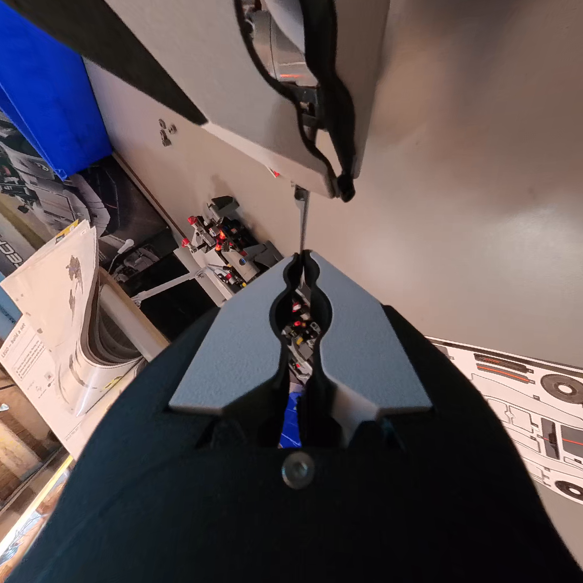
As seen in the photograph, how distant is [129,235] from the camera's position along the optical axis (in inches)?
21.27

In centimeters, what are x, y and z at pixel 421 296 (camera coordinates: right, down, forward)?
(10.1, 0.4, 20.6)

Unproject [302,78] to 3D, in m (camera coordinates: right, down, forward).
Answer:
(0.007, -0.131, 0.162)

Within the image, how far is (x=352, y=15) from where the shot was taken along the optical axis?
6.6cm

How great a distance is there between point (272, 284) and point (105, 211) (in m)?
0.572

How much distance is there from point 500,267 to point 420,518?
15.4 centimetres

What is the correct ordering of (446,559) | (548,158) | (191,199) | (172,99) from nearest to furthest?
(446,559) < (172,99) < (548,158) < (191,199)

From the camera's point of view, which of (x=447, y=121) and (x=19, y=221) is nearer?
(x=447, y=121)

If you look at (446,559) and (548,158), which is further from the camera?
(548,158)

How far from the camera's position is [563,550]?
0.043 meters

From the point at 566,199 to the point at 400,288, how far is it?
115mm

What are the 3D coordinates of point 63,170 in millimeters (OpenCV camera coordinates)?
(-395, -211, 478)

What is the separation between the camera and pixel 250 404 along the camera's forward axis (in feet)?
0.222

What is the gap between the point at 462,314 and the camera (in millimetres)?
189

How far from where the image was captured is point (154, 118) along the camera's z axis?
330 mm

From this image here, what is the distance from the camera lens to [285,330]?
339 mm

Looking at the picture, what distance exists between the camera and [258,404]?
0.229 feet

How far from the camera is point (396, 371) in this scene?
7.2 cm

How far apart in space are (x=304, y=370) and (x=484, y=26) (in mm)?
355

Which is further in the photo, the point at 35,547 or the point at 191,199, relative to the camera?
the point at 191,199

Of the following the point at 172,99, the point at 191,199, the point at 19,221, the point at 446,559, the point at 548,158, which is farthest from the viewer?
the point at 19,221

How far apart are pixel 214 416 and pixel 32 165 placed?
676mm

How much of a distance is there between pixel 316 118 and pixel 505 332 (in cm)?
18.2
